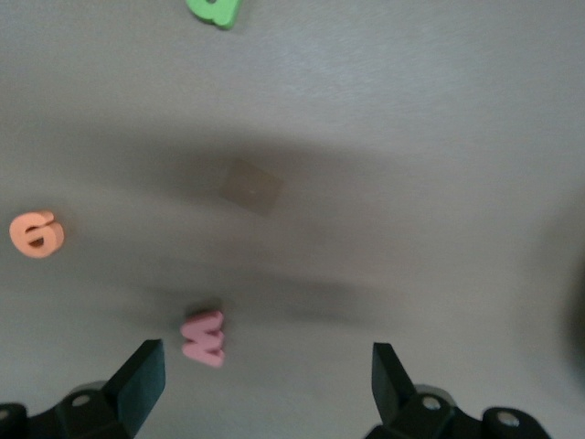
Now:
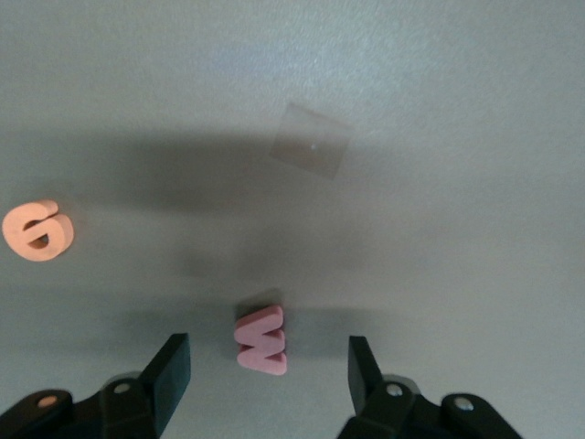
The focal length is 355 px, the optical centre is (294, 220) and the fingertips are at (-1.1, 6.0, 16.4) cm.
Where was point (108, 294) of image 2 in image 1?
[88, 287]
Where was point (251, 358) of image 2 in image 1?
[193, 351]
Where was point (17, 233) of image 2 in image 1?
[21, 235]
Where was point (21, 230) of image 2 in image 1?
[24, 233]
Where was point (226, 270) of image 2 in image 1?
[182, 275]
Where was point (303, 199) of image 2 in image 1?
[243, 230]
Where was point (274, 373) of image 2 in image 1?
[213, 365]
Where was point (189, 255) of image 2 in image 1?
[154, 259]
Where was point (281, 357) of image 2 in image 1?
[219, 352]
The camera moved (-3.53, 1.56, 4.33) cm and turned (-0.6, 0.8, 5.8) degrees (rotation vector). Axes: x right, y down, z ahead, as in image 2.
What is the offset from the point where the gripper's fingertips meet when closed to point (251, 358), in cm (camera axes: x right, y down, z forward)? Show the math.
Same point in image 1: (193, 351)
Lens distortion: small
With the camera's turn undone = (193, 351) rotated by (0.6, -0.8, -5.8) degrees = (202, 357)
Shift in x = 202 - 251 = -49 px
Pixels from centre = 202 - 294 = -92 px
Depth = (focal length × move right - pixels from centre × move ahead) / shift = (355 × (-3.53) - (-92) × 4.33) / (-49) = (-1253.15 - (-398.36)) / (-49) = -854.79 / (-49) = 17.4 cm
Right of the camera = (x - centre x) × depth / focal length = (251 - 294) × 17.4 / 355 = -2.1 cm
Down from the camera = (y - centre y) × depth / focal length = (358 - 220) × 17.4 / 355 = 6.8 cm
Offset = (right, down, depth) - fingertips = (-2.1, 6.8, 17.4) - (-1.1, 6.0, 16.4) = (-1.0, 0.8, 1.0) cm
Would closing now pinch that exact spot? maybe
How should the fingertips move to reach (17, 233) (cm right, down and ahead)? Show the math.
Same point in image 1: (21, 235)
Lens distortion: small
With the camera's turn undone = (21, 235) rotated by (0.6, -0.8, -5.8) degrees = (16, 259)
Shift in y = 259 - 233 = 26 px
Pixels from centre = 259 - 220 = 39 px
Depth = (focal length × move down - pixels from centre × move ahead) / shift = (355 × 1.56 - 39 × 4.33) / 26 = (553.8 - 168.87) / 26 = 384.93 / 26 = 14.8 cm
Right of the camera ≈ -11.7 cm
Down from the camera ≈ 0.5 cm
Offset = (right, down, depth) - fingertips = (-11.7, 0.5, 14.8) - (-1.1, 6.0, 16.4) = (-10.6, -5.5, -1.6) cm
Would closing now pinch that exact spot? no
